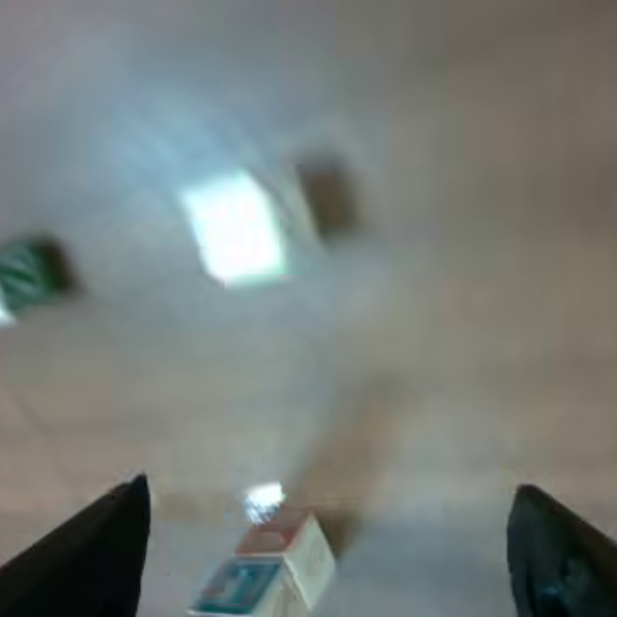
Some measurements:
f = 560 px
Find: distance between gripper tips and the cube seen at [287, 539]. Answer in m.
0.158 m, roughly.

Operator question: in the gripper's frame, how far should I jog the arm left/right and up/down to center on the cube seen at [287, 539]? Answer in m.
Move 0.018 m left and 0.118 m down.

